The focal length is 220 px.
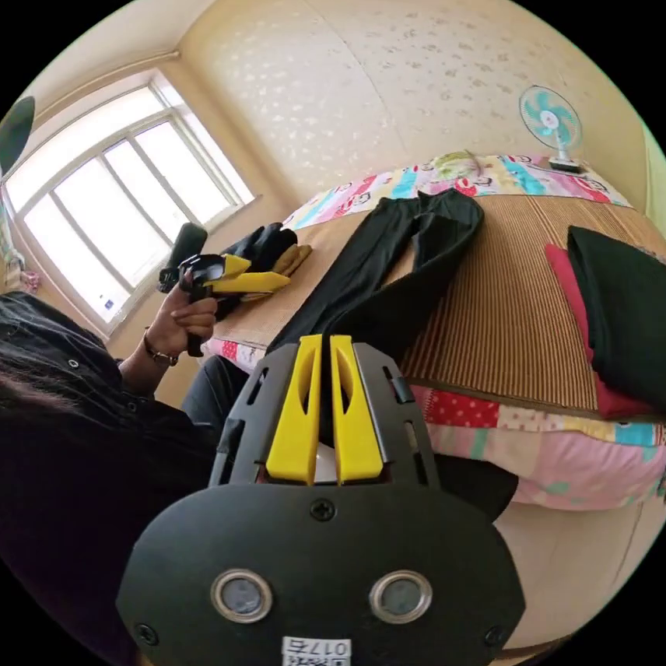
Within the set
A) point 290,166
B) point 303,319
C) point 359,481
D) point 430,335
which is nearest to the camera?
point 359,481

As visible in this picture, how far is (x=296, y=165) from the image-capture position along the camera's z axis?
1.422m

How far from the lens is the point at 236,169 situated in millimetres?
1375

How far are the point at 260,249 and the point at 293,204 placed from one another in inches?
57.03

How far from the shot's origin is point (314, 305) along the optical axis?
1.764 feet

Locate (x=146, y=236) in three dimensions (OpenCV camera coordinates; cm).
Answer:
(-129.6, -70.7, 109.2)

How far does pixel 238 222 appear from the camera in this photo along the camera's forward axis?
1.497m

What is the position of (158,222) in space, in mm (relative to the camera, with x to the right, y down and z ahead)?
(-1243, -819, 1138)

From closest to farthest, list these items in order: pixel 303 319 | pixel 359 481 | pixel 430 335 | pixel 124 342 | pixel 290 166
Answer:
pixel 359 481
pixel 430 335
pixel 303 319
pixel 124 342
pixel 290 166

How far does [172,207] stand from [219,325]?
4.188ft

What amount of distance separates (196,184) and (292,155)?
2.636 feet

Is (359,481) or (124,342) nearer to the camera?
(359,481)

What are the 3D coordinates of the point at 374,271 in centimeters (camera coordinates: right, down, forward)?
(10.1, -14.7, 50.7)

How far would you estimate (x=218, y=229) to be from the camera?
1.399 meters

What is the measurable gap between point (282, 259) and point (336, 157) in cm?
115.3

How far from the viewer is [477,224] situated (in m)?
0.453

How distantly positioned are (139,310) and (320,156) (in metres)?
1.659

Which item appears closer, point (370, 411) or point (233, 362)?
point (370, 411)

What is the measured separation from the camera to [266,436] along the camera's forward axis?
65 mm

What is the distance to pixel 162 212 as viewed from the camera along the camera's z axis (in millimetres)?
1147

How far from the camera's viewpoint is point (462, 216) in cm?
50.0

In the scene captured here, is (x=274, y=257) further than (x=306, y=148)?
No

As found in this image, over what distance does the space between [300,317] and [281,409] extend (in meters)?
0.463
